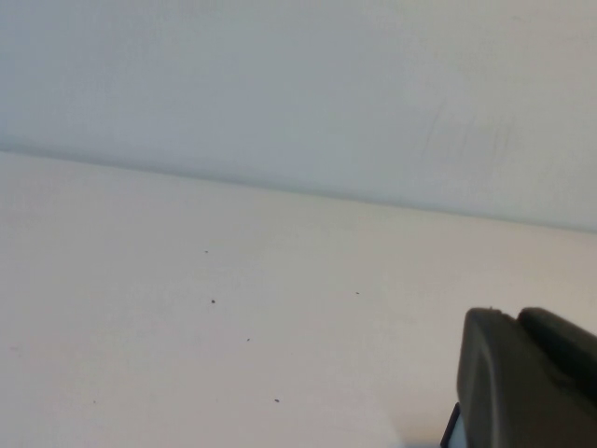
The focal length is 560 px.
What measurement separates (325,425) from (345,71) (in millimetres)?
430

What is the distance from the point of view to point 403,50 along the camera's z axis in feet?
2.110

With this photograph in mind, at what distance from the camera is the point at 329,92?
66.7 cm

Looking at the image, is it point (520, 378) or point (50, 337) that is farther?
point (50, 337)

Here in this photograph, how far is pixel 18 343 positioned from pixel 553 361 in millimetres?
376

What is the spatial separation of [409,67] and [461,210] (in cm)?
21.5

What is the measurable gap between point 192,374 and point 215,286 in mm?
122

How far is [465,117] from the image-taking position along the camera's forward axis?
2.272 ft

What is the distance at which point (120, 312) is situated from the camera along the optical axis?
0.435 m

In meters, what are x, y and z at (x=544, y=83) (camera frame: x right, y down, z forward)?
(0.295, -0.175, 0.672)

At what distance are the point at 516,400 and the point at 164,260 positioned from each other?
0.466 m

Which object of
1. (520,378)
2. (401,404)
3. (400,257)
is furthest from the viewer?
(400,257)

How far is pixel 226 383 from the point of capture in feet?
1.238

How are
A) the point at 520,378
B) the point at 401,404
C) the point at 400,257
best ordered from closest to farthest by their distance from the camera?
the point at 520,378, the point at 401,404, the point at 400,257

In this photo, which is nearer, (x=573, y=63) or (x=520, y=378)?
(x=520, y=378)

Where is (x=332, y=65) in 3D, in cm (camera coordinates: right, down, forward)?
(4.3, -19.0, 64.8)

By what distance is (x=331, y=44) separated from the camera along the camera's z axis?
634 mm

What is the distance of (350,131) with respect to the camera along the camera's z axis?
69.6cm

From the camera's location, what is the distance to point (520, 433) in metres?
0.069

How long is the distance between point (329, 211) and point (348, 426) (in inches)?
15.06

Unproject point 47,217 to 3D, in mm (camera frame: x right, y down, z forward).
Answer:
(-243, -13, 557)

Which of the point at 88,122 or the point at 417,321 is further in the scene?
the point at 88,122

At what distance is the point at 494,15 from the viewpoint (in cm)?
62.6
